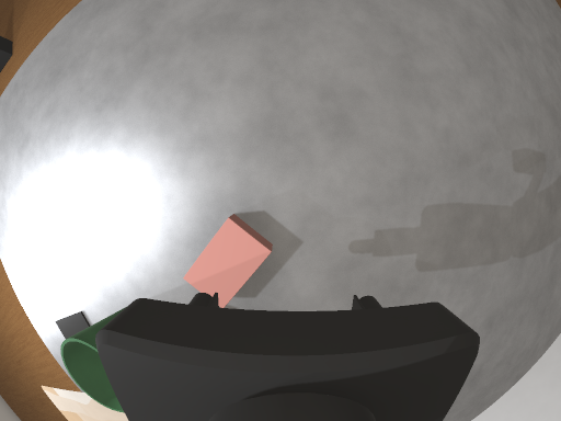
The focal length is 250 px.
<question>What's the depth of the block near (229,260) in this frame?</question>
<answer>Approximately 20.0 centimetres</answer>
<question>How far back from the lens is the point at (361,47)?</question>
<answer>Approximately 20.3 centimetres</answer>
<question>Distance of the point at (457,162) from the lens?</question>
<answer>Approximately 21.6 centimetres</answer>
